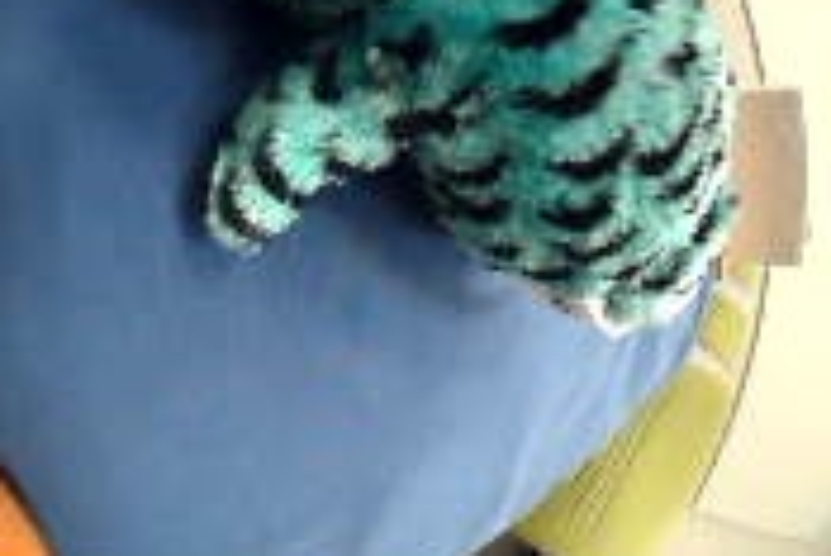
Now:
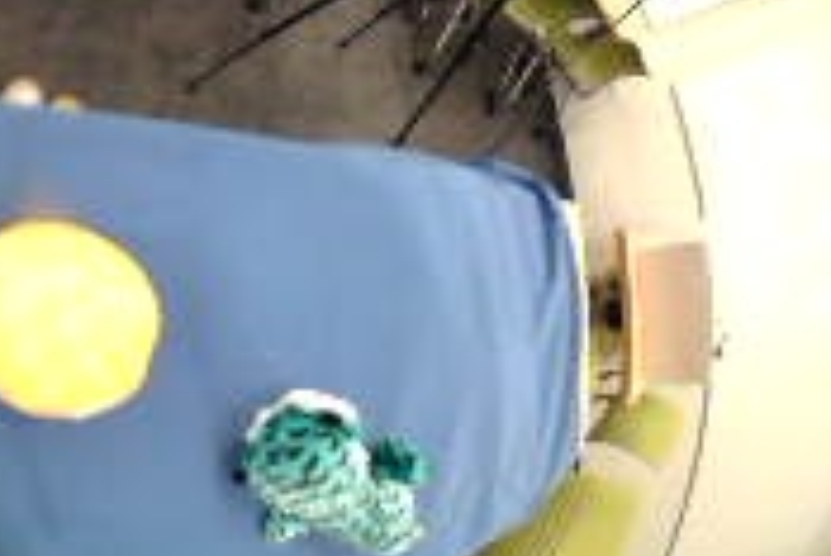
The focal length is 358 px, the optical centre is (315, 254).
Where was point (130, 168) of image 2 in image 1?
out of view
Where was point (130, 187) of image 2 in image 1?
out of view
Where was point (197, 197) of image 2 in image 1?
out of view
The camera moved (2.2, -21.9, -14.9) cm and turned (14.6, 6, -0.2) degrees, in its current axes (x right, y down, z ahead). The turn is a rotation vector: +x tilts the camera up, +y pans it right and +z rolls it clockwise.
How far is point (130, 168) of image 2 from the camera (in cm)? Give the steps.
Match in image 1: out of view, so can't triangulate
Estimated depth ≈ 20.2 cm
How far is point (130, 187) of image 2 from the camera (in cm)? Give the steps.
Match in image 1: out of view, so can't triangulate
Estimated depth ≈ 20.2 cm
